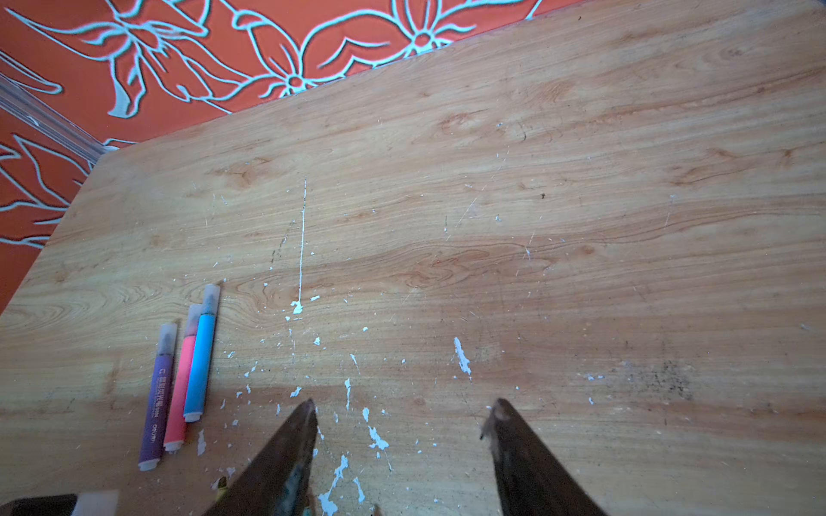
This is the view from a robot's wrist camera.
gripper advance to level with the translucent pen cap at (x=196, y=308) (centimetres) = 21
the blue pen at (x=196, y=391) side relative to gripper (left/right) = left
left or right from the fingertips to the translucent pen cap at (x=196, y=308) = left
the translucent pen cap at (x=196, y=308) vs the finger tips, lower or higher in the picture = higher
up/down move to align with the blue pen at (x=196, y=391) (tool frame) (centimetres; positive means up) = -16
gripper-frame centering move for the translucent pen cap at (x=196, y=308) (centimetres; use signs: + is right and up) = -23, -12
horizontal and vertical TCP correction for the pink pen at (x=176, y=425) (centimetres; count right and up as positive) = -21, -18
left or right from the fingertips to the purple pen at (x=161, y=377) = left
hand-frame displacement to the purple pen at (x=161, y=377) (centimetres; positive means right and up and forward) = -25, -16, 15
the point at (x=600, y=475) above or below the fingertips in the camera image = below
